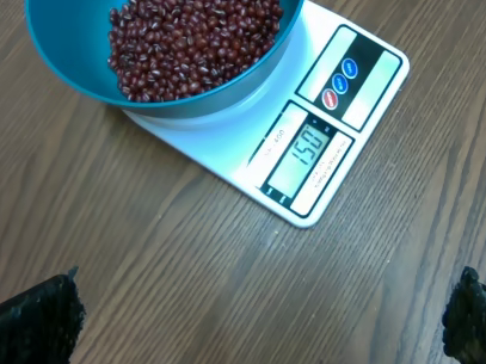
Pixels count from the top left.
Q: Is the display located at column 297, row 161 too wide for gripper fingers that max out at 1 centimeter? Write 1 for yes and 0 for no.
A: 1
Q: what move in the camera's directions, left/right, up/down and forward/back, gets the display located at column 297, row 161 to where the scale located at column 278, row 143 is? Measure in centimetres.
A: Left: 1.3 centimeters, up: 1.3 centimeters, forward: 0.3 centimeters.
